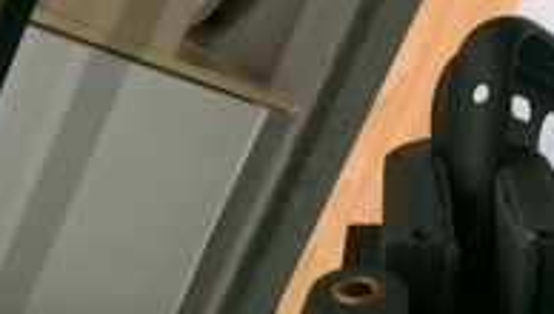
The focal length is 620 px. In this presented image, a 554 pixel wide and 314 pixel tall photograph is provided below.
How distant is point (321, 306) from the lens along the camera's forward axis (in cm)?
7.1

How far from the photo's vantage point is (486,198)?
93 mm

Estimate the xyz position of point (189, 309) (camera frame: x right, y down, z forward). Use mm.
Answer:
(-204, 375, 1587)

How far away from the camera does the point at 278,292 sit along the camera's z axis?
1.44m

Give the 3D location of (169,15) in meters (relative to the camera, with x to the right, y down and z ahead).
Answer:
(-0.214, -0.294, 1.350)

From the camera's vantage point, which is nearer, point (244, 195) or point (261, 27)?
point (244, 195)

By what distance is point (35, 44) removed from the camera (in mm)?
1219

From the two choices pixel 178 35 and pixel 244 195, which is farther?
pixel 244 195

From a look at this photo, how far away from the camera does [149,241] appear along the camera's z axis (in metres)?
1.48

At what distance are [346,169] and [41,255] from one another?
1.08 meters

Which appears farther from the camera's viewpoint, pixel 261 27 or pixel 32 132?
pixel 261 27

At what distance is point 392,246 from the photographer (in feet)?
0.26

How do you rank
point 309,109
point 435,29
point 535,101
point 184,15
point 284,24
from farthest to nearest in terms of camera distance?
point 284,24, point 309,109, point 184,15, point 435,29, point 535,101

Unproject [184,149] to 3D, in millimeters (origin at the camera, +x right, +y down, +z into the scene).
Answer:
(-197, -16, 1439)

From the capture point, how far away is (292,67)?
1596mm

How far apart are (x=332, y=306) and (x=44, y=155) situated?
1.30 m

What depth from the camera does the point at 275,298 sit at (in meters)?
1.45

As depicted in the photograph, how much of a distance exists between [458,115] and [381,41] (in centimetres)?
130.5

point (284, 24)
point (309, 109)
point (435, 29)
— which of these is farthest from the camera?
point (284, 24)

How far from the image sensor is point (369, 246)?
9.3 cm

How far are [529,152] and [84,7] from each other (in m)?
1.26

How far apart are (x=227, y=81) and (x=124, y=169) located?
0.29 meters

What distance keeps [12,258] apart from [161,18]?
562mm
